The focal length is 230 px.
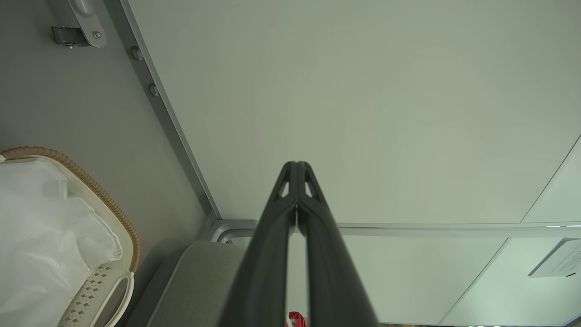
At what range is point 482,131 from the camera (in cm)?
55.7

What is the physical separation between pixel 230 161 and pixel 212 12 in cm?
41.8

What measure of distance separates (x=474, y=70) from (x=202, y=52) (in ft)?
2.051

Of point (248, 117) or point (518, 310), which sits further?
point (518, 310)

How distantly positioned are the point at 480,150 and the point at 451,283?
30.04 inches

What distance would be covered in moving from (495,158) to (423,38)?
411 millimetres

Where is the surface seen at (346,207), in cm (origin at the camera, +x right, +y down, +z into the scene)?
(20.3, 15.7, 81.1)

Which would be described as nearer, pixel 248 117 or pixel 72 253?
pixel 72 253

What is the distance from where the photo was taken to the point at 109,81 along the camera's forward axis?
1.708ft

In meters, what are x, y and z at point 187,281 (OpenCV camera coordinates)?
(-0.259, 0.298, 0.564)

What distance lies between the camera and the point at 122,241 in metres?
0.418

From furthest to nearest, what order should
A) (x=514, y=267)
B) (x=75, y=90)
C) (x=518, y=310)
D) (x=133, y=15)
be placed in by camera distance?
(x=518, y=310), (x=514, y=267), (x=133, y=15), (x=75, y=90)

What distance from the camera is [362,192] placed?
0.756m

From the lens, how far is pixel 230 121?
639mm

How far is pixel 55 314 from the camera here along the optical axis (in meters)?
0.336

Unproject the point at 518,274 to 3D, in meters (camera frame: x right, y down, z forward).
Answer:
(0.969, 0.473, 0.907)

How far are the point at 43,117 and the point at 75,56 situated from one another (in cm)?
14.9

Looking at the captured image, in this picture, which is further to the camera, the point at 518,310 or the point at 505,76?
the point at 518,310

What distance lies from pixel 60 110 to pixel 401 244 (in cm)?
108.5

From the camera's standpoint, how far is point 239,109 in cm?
61.4

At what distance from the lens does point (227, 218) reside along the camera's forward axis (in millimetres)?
932

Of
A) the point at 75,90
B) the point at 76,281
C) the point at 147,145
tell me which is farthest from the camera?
the point at 147,145

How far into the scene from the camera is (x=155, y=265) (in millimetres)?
670
